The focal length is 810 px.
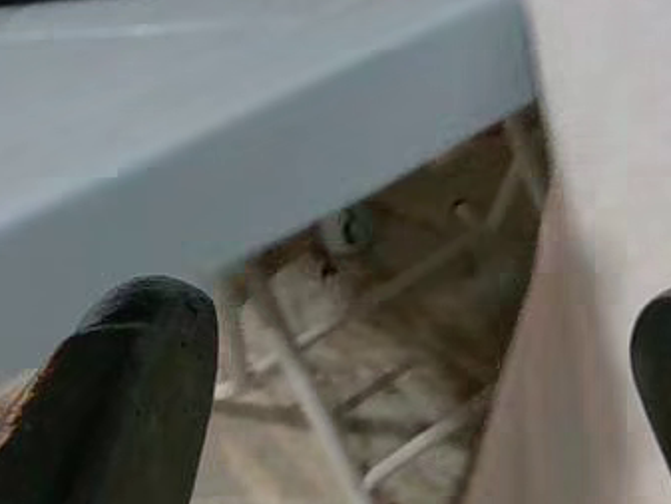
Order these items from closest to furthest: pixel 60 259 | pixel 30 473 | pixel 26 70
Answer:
pixel 30 473
pixel 60 259
pixel 26 70

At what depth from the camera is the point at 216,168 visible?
0.231 m

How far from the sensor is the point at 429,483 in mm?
990

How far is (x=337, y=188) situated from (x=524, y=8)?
82 millimetres

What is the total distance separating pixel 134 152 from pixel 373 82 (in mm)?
74

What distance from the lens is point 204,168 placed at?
22.9 cm

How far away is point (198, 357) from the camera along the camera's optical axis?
97 millimetres

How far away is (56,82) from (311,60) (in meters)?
0.085

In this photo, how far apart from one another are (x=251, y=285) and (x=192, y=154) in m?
0.530

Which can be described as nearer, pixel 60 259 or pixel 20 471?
pixel 20 471

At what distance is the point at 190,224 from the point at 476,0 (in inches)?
4.42

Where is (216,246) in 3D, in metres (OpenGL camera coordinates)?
(-0.034, 0.002, -0.238)

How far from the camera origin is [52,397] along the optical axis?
70 millimetres

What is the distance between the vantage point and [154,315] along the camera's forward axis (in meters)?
0.086

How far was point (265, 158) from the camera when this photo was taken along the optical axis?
9.37 inches

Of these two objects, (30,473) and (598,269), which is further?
(598,269)

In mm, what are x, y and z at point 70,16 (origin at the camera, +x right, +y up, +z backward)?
(-98, 87, -309)

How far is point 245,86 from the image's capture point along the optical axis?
0.241 meters

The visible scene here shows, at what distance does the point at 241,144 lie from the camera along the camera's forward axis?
233 millimetres

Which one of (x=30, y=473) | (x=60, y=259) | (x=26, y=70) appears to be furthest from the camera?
(x=26, y=70)

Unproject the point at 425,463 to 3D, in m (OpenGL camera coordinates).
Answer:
(0.114, -0.266, -1.014)

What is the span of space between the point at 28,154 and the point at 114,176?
32 mm

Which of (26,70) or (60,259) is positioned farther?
(26,70)
